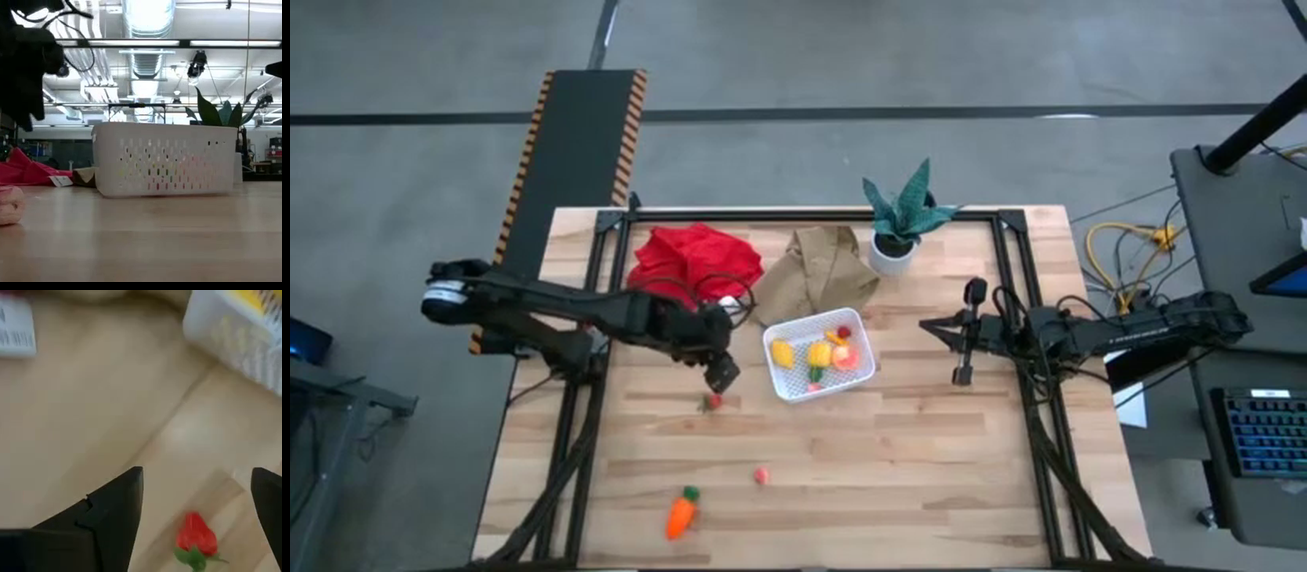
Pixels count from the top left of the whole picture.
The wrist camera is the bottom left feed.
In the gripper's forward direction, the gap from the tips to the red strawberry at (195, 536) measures 7.3 centimeters.
